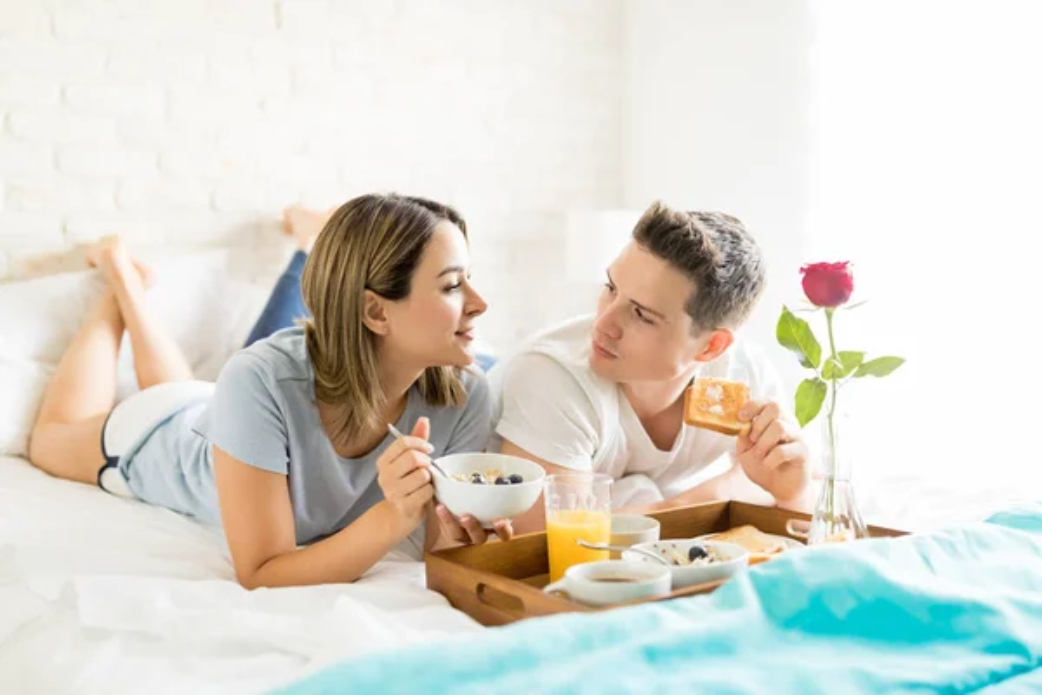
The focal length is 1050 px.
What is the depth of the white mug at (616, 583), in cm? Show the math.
Edges: (545, 587), (671, 586)
Physical span ≈ 14.8 cm
Apparent span = √((671 - 545)² + (587 - 586)²) = 126 px
Distance = focal length · physical span / apparent span = 1050 · 14.8 / 126 = 123.3 cm
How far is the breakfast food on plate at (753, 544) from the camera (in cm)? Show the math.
Edges: (715, 533), (778, 555)
Physical span ≈ 10.1 cm
Apparent span = √((778 - 715)² + (555 - 533)²) = 67 px
Distance = focal length · physical span / apparent span = 1050 · 10.1 / 67 = 158.3 cm
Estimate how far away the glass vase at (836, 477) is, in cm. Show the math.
Edges: (833, 387), (861, 538)
Physical span ≈ 21.4 cm
Apparent span = √((861 - 833)² + (538 - 387)²) = 154 px
Distance = focal length · physical span / apparent span = 1050 · 21.4 / 154 = 145.9 cm
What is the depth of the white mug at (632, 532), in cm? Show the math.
Edges: (611, 530), (660, 530)
Physical span ≈ 7.0 cm
Apparent span = 660 - 611 = 49 px
Distance = focal length · physical span / apparent span = 1050 · 7.0 / 49 = 150.0 cm
